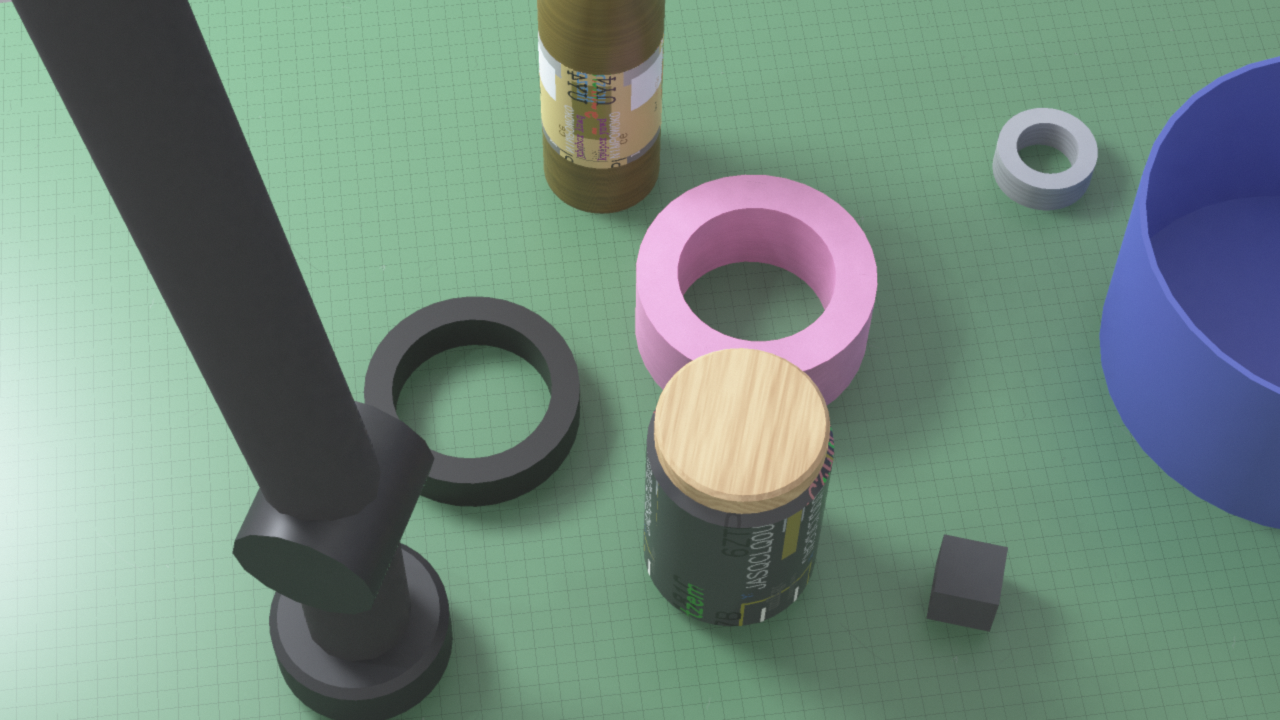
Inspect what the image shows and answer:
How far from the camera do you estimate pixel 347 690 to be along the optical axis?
1.02m

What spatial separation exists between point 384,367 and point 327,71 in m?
0.20

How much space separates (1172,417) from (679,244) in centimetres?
24.6

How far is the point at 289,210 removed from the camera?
1185mm

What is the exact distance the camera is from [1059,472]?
3.654ft

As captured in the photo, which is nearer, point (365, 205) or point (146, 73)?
point (146, 73)

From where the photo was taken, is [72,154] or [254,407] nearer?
[254,407]

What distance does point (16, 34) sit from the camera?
1240 millimetres

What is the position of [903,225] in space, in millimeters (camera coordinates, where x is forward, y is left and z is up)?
(1185, -134, 68)

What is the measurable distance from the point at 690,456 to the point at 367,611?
0.15 metres

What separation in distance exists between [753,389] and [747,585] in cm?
9.5

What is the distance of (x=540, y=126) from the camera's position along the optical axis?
1214 mm

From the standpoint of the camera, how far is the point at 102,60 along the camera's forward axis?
0.68m

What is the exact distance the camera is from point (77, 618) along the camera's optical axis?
1.07 metres

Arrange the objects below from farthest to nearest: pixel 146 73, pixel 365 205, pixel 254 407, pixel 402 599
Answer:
pixel 365 205, pixel 402 599, pixel 254 407, pixel 146 73

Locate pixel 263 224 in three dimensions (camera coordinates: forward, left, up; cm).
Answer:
(77.2, 12.5, 4.5)

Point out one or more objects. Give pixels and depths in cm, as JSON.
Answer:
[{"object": "jar", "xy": [736, 486], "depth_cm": 96.5}, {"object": "cube", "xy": [967, 583], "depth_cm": 105.1}]

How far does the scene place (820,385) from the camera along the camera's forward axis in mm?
1106
